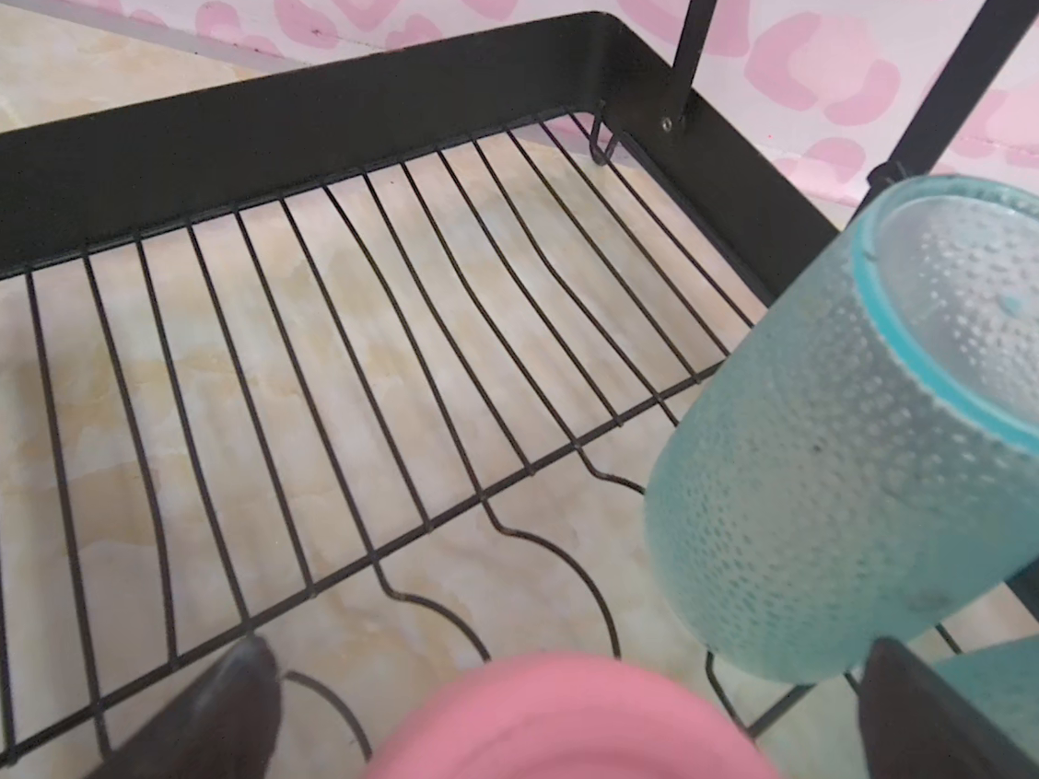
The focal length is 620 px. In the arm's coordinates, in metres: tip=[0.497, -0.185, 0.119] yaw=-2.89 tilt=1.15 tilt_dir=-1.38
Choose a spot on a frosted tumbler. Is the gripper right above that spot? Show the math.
Frosted tumbler: pixel (963, 380)
Spot straight below the gripper: (555, 677)
Gap right in the picture: about 0.059 m
Gap up in the picture: about 0.033 m
Picture right, in the arm's axes = (cos(yaw), sin(yaw)) = (cos(-2.89), sin(-2.89)) = (-0.969, -0.249)
Picture up, in the arm's axes = (-sin(yaw), cos(yaw)) = (0.249, -0.969)
Move = gap right * picture right + gap up * picture up = 0.059 * (-0.969, -0.249) + 0.033 * (0.249, -0.969) = (-0.049, -0.047) m
Goal = tip + move = (0.497, -0.185) + (-0.049, -0.047) = (0.448, -0.232) m
Length of the move = sqrt((-0.049)^2 + (-0.047)^2) = 0.068 m
Lined up (within 0.02 m)? 0.068 >= 0.02, so no
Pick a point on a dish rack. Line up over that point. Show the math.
Dish rack: pixel (452, 249)
Spot straight below the gripper: (555, 677)
Gap right in the picture: about -0.030 m
Gap up in the picture: about 0.167 m
Picture right, in the arm's axes = (cos(yaw), sin(yaw)) = (cos(-2.89), sin(-2.89)) = (-0.969, -0.249)
Picture up, in the arm's axes = (-sin(yaw), cos(yaw)) = (0.249, -0.969)
Move = gap right * picture right + gap up * picture up = -0.030 * (-0.969, -0.249) + 0.167 * (0.249, -0.969) = (0.071, -0.154) m
Goal = tip + move = (0.497, -0.185) + (0.071, -0.154) = (0.568, -0.339) m
Length of the move = sqrt(0.071^2 + (-0.154)^2) = 0.170 m
Lined up to begin with (within 0.02 m)? 0.170 >= 0.02, so no
